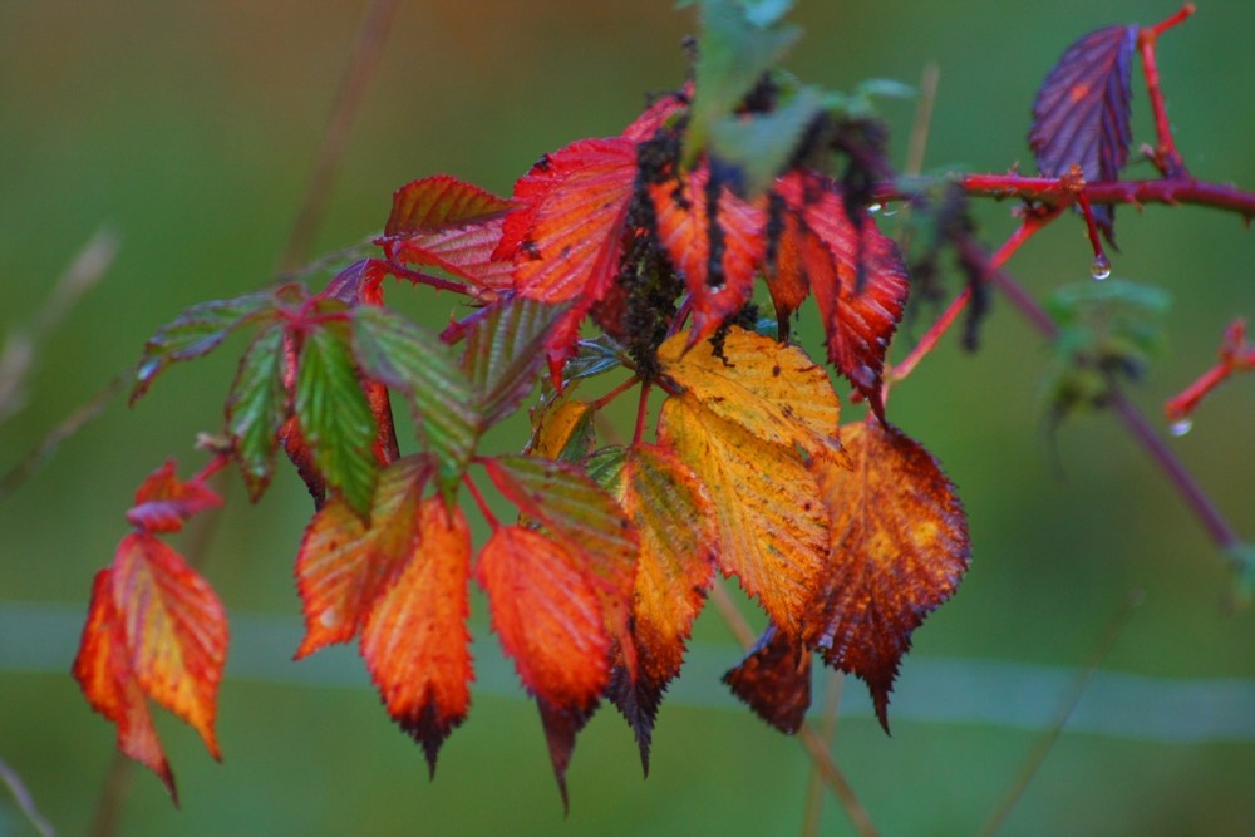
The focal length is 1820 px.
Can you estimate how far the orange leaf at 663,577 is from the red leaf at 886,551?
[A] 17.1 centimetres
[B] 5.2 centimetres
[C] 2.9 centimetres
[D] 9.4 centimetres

[B] 5.2 centimetres

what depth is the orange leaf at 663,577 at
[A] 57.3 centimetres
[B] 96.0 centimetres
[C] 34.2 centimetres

[C] 34.2 centimetres

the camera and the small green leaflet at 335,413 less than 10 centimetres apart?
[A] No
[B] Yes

[A] No

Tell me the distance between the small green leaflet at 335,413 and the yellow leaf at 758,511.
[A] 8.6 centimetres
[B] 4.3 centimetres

[A] 8.6 centimetres

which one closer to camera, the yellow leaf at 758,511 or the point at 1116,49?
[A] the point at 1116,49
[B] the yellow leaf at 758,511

[B] the yellow leaf at 758,511

